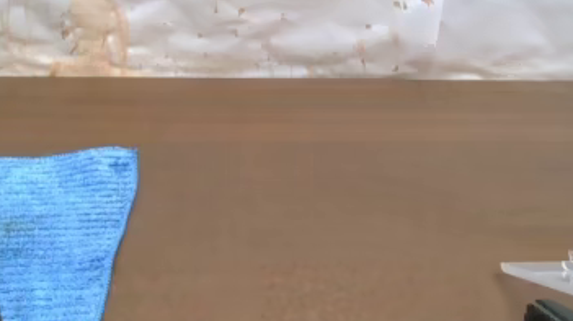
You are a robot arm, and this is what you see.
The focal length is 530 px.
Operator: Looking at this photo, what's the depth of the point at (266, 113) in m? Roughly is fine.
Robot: 0.55
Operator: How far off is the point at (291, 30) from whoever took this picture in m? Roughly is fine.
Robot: 0.60
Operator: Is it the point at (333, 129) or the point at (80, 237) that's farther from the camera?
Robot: point at (333, 129)
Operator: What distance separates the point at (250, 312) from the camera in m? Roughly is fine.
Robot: 0.32
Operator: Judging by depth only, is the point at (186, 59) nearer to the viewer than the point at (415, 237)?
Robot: no
